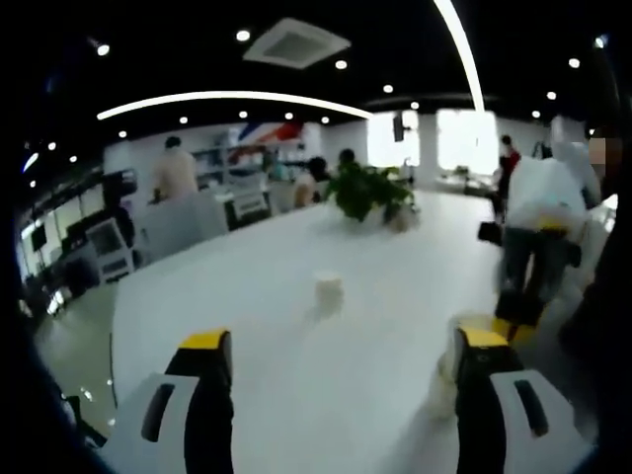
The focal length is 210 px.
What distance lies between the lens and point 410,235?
838 millimetres

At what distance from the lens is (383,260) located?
654 millimetres

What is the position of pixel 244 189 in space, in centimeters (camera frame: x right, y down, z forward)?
(-135.6, -78.3, 279.9)

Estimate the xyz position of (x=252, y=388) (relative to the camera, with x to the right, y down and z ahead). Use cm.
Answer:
(-13.6, 23.4, 25.8)

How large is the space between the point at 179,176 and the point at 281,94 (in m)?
2.703

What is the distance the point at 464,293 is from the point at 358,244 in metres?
0.431

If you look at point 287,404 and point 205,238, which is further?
point 205,238

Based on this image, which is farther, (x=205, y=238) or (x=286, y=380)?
(x=205, y=238)

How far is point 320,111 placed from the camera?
5.655 metres

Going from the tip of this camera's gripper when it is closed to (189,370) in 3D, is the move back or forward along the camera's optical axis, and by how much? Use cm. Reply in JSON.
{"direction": "back", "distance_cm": 6.7}

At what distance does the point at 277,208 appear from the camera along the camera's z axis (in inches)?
121.23

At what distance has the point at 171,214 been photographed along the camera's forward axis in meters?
0.808

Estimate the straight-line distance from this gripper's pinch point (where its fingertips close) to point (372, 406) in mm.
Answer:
217

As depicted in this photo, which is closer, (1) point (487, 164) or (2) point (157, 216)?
(2) point (157, 216)

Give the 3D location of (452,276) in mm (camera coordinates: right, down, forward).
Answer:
(323, 96, 521)

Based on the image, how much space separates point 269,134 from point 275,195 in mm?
3077

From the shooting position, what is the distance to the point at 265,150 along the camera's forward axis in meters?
4.941

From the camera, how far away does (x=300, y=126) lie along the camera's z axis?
18.221 ft

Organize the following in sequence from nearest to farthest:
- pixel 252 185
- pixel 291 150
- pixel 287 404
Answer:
pixel 287 404, pixel 252 185, pixel 291 150

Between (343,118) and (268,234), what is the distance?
239.75 inches

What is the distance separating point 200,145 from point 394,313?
17.315 feet

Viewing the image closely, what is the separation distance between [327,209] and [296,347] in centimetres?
106.4

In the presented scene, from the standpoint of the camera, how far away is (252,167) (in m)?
4.813

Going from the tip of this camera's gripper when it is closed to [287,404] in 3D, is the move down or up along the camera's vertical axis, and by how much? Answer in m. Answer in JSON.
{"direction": "down", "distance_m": 0.187}

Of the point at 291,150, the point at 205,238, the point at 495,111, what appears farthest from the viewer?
the point at 291,150

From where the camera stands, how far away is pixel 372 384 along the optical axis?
0.876 ft

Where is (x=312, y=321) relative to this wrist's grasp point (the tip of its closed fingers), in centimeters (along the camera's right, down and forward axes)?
(-4.9, 11.3, 29.2)
